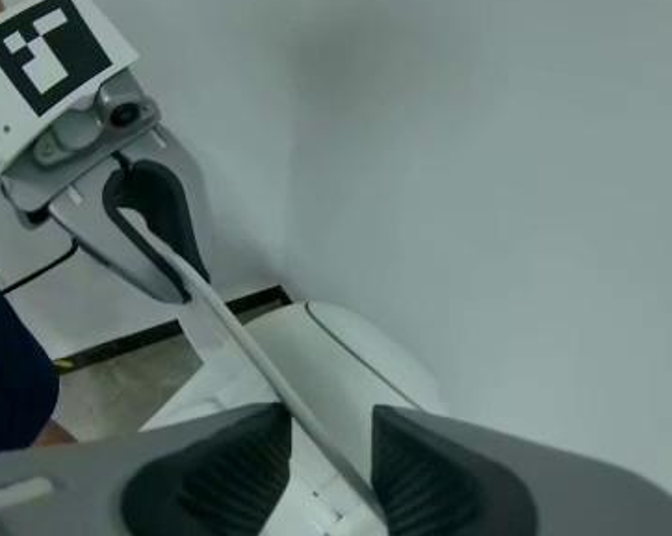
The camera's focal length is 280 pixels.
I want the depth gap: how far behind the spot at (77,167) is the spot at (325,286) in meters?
0.721
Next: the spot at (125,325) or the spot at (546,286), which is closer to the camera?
spot at (546,286)
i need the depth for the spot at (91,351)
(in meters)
0.724
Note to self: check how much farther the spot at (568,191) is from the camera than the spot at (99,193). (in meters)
0.173
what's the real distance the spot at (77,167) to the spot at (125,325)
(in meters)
0.901
